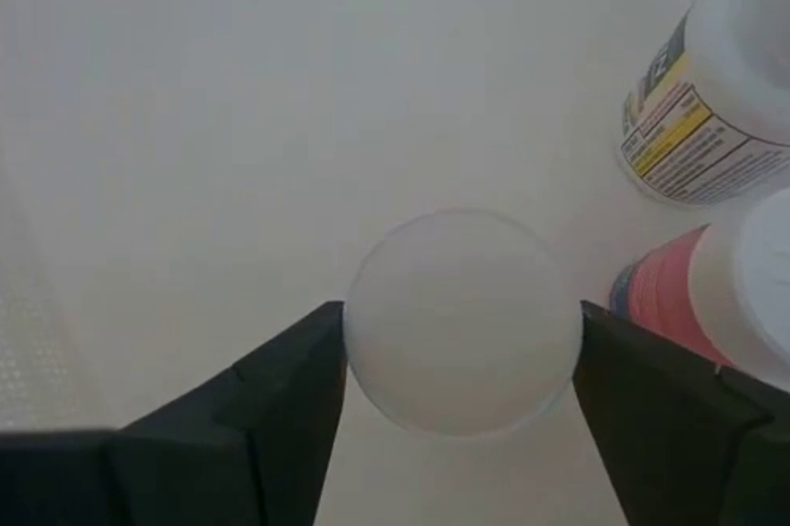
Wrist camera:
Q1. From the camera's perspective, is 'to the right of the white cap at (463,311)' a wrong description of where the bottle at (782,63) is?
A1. no

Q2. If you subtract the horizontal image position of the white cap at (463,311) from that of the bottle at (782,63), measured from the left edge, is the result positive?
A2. yes

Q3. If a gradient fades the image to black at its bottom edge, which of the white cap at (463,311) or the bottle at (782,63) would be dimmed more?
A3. the white cap

